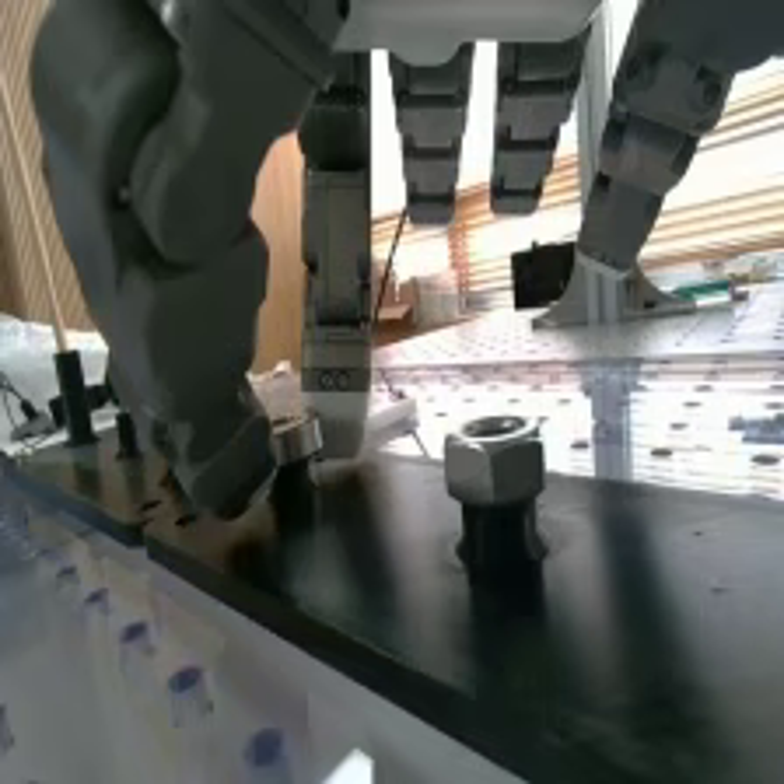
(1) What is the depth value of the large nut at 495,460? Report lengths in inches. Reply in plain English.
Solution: From the viewpoint of this photo, the large nut at 495,460 is 3.3 inches away.
